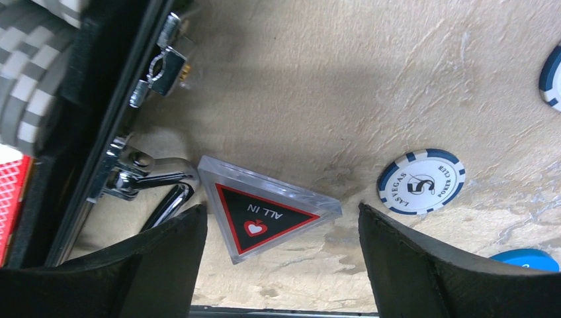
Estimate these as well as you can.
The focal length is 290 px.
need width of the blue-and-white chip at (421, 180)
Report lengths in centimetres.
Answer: about 4.0 centimetres
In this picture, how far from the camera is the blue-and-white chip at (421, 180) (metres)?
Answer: about 0.136 metres
